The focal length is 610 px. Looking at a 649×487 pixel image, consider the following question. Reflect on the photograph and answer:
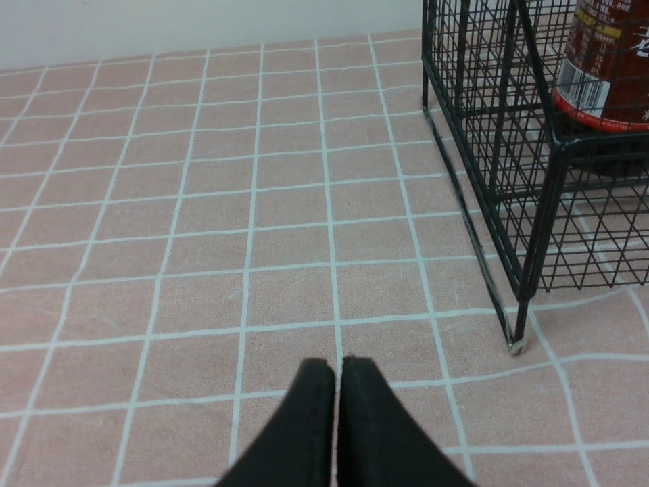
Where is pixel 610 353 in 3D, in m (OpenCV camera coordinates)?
(0.131, 0.050, 0.280)

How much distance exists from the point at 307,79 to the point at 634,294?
12.09 inches

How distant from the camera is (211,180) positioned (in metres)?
0.410

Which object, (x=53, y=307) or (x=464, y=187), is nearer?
(x=53, y=307)

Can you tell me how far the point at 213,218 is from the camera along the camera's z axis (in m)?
0.380

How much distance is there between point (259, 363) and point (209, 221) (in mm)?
118

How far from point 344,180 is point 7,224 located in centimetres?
21.6

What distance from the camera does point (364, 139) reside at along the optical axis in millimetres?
435

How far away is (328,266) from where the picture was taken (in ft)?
1.115

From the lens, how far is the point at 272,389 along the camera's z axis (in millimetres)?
281

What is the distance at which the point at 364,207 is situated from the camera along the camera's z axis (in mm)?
376

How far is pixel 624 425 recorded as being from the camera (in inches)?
10.04

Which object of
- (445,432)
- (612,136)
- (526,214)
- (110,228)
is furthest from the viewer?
(110,228)

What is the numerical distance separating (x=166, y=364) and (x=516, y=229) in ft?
0.654

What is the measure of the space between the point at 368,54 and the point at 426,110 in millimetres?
110

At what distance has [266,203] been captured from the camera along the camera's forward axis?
1.269 feet

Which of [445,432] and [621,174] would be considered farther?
[621,174]

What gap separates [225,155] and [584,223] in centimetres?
23.8

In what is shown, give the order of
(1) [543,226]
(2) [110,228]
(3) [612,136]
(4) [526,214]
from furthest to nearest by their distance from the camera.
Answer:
1. (2) [110,228]
2. (4) [526,214]
3. (1) [543,226]
4. (3) [612,136]

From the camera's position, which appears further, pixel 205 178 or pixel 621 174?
pixel 205 178

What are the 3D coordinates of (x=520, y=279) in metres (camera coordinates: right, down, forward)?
(0.083, 0.015, 0.257)

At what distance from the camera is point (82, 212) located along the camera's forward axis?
0.392 m

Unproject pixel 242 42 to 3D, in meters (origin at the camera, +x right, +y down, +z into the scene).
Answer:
(-0.075, -0.184, 0.561)
